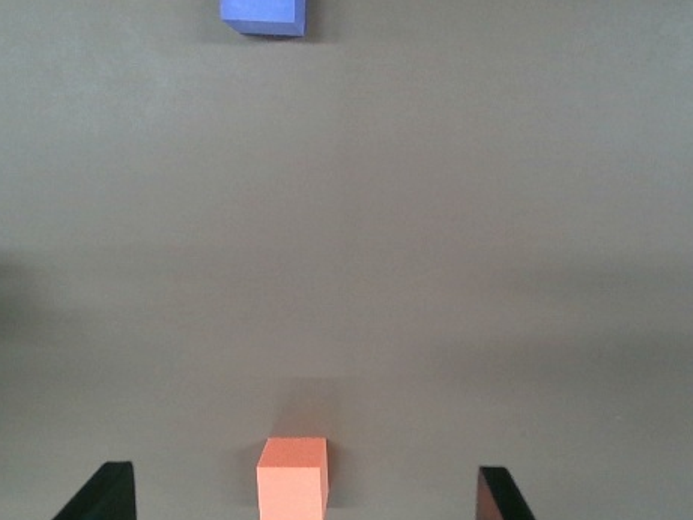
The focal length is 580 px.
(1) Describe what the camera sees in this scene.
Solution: Two blocks, one blue and one orange, sit far apart on a plain grey surface. The blue one is cut off by the top edge and the orange one by the bottom edge. Dark gripper fingertips poke in at the lower left and lower right.
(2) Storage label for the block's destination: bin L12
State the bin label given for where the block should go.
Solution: The block should go to bin L12.
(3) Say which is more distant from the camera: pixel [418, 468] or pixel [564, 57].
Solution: Pixel [418, 468] is the more distant one.
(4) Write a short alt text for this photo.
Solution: Wrist-camera view of two coloured blocks on a bare grey surface, with dark gripper tips at the lower corners.
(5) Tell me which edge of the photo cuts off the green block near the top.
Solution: The block near the top is blue, not green, and the top edge cuts it off.
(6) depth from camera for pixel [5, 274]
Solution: Roughly 57.6 centimetres.
